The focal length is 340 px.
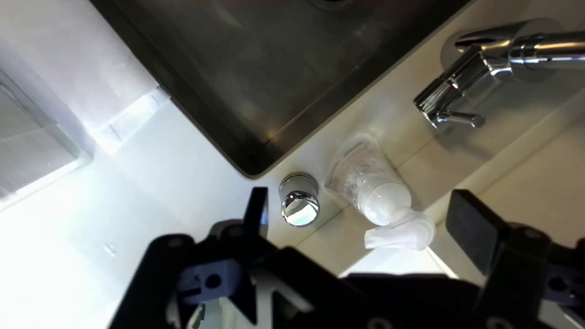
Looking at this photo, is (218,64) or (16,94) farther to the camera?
(218,64)

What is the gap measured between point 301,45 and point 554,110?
0.342 m

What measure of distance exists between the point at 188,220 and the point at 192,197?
0.029 metres

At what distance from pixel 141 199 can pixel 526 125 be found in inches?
15.85

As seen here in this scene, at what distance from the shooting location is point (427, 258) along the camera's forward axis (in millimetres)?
333

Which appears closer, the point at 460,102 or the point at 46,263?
the point at 460,102

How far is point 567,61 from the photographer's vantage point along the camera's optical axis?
0.248 metres

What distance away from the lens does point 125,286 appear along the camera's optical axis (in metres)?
0.409

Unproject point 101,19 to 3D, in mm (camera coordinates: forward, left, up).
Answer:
(313, 180, 136)

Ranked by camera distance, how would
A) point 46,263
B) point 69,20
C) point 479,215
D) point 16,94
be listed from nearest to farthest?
1. point 479,215
2. point 69,20
3. point 16,94
4. point 46,263

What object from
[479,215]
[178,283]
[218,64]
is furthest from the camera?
[218,64]

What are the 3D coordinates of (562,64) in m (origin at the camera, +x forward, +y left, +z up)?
(0.254, -0.202, 0.076)

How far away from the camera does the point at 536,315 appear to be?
0.237 ft

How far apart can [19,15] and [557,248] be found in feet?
1.353

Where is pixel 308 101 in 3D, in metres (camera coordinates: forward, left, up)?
(0.545, -0.022, 0.104)

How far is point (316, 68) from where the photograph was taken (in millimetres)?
534

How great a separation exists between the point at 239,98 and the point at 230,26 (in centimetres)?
10.5

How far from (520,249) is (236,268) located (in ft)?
0.291

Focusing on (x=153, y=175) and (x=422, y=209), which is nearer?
(x=422, y=209)

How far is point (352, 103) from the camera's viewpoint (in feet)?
1.261

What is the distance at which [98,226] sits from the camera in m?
0.384

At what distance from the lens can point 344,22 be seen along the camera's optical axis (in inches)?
20.55

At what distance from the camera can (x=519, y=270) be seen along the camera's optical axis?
9.0 centimetres
